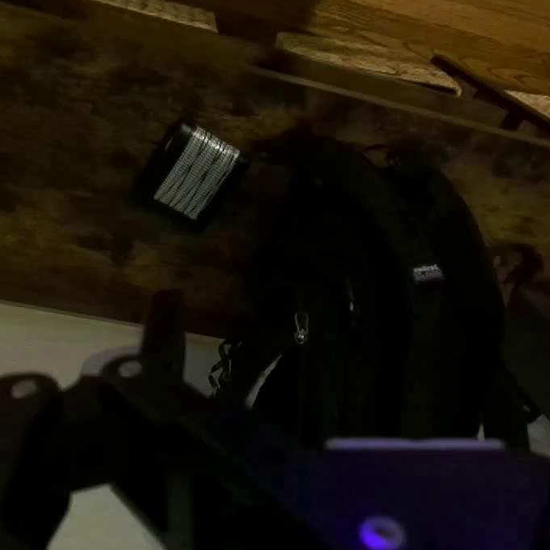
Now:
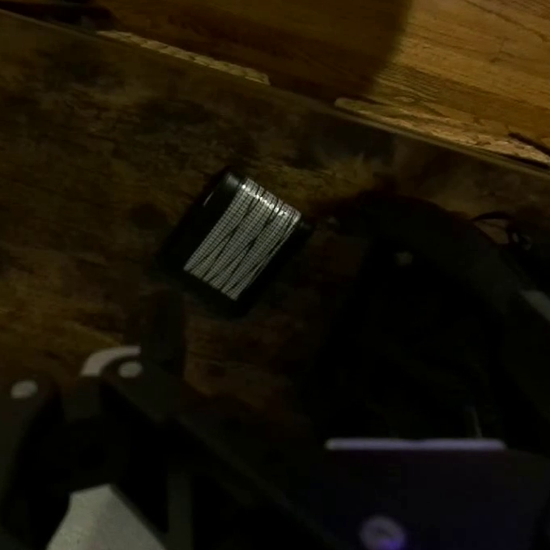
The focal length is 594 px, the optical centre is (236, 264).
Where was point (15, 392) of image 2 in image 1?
on the gripper
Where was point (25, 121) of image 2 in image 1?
[20, 90]
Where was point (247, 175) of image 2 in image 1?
[197, 123]
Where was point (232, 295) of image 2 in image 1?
[192, 215]
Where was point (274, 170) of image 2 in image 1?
[217, 118]
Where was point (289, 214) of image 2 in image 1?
[231, 152]
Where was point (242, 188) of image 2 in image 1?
[194, 134]
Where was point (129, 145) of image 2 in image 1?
[103, 105]
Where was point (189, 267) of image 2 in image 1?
[157, 197]
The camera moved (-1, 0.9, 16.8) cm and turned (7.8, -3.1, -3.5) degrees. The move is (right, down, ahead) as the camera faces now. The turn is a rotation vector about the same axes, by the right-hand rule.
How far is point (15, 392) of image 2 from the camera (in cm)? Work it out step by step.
In image 1: it moves with the camera, so can't triangulate
Depth ≈ 10.6 cm
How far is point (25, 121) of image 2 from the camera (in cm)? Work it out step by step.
In image 1: (20, 90)
Lens distortion: small
With the camera's turn undone = (20, 90) rotated by (-7.8, 3.1, 3.5) degrees = (70, 166)
Parallax in x = 70 - 25 = 45 px
Pixels from centre = 70 - 236 = -166 px
Depth = (focal length × move right - pixels from centre × move ahead) / parallax = (594 × (-1) - (-166) × 16.8) / 45 = (-594 - (-2788.8)) / 45 = 2194.8 / 45 = 48.8 cm
